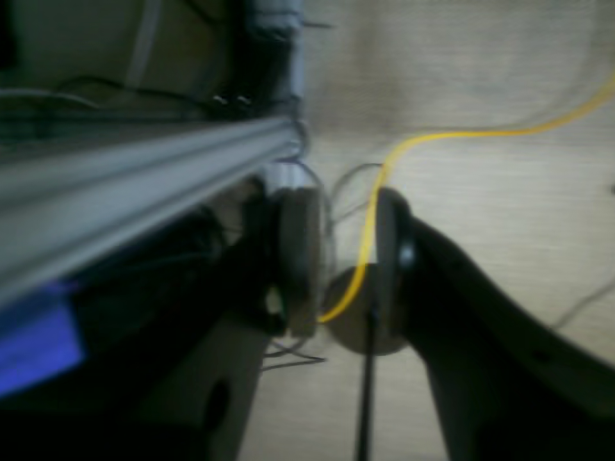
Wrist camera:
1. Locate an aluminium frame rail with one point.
(94, 186)
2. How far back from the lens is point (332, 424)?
0.842 meters
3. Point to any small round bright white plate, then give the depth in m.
No small round bright white plate in view, so I can't say.
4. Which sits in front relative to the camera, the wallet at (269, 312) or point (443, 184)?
I'd need a view that shows the wallet, and this one doesn't.
